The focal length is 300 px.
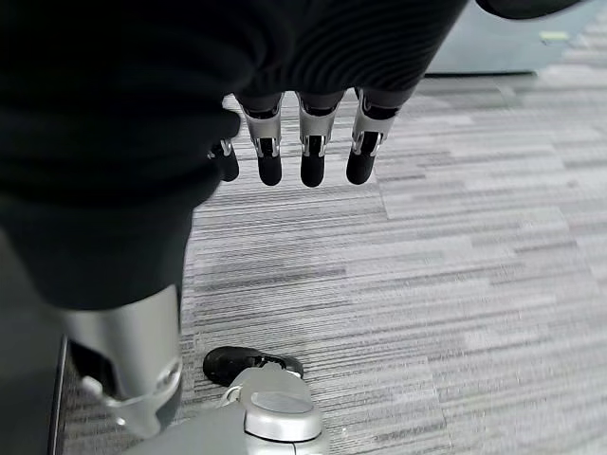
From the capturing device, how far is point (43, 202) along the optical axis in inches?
1.79

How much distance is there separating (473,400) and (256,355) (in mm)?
432

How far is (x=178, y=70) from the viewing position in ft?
0.159

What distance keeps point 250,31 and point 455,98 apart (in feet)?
3.457

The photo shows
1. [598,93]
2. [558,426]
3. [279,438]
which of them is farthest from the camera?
[598,93]

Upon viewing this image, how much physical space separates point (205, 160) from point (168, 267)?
0.023m

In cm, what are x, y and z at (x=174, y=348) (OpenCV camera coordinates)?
(-2.8, 2.6, 7.4)

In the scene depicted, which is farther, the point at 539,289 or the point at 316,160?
the point at 539,289

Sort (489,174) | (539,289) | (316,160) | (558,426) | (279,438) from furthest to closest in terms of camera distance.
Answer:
1. (489,174)
2. (539,289)
3. (558,426)
4. (279,438)
5. (316,160)

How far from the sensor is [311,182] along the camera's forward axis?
20.4cm

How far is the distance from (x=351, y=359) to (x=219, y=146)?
1.866 ft

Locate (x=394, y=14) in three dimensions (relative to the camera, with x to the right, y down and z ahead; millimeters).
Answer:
(22, -48, 64)

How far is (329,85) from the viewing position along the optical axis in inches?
3.34

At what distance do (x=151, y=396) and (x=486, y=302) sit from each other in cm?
75.5

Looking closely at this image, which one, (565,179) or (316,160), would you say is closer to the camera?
(316,160)

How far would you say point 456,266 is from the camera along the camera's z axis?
2.257 ft

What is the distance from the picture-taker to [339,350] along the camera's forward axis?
59.9cm

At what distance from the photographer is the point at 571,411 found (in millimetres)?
592

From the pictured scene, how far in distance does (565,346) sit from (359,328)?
450 mm

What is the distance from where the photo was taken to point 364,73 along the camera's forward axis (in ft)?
0.268

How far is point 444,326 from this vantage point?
0.634 metres

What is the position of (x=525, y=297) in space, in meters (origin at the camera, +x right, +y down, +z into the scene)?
(0.531, 0.127, 0.675)

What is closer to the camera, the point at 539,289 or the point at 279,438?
the point at 279,438
